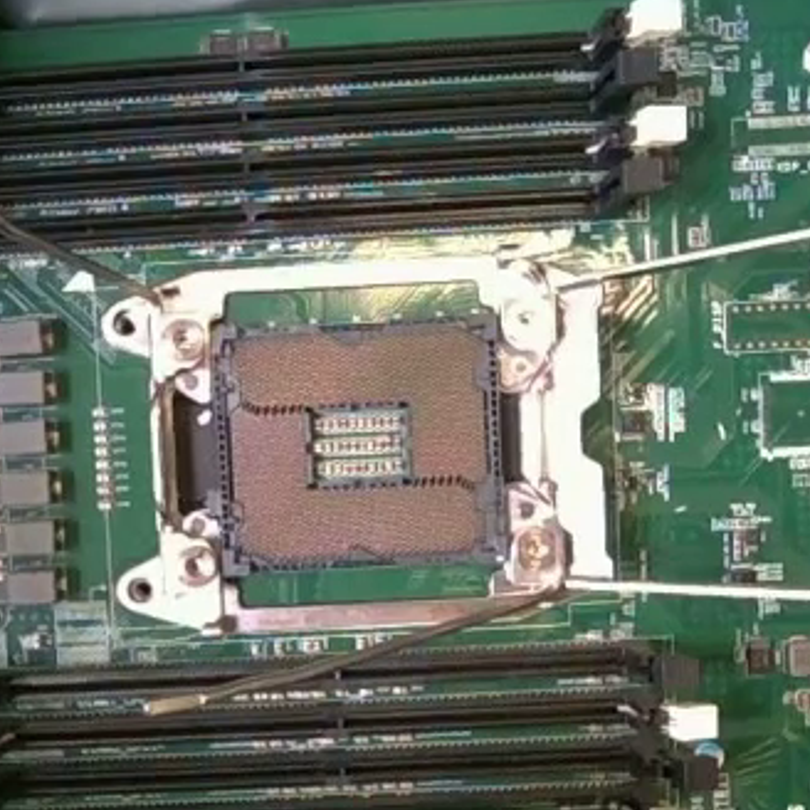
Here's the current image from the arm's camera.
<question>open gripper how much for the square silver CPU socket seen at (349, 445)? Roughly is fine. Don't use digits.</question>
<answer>Nine centimetres</answer>
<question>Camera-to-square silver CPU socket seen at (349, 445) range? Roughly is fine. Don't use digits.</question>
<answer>Twenty centimetres</answer>
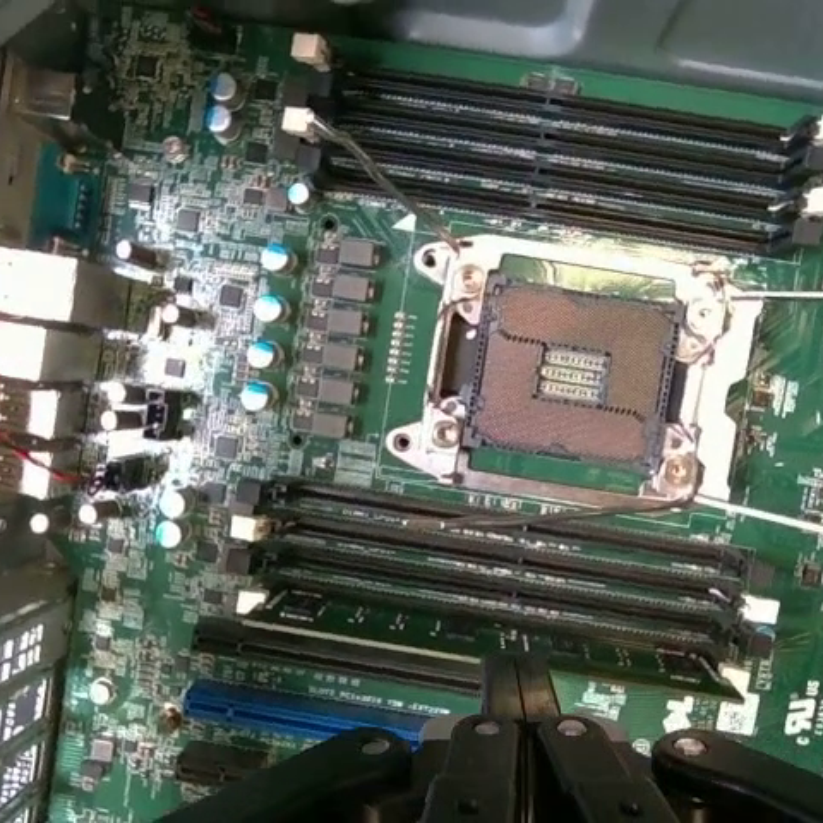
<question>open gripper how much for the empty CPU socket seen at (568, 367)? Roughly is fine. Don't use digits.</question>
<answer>Six centimetres</answer>
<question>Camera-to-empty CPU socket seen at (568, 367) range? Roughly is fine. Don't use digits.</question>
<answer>Twenty-one centimetres</answer>
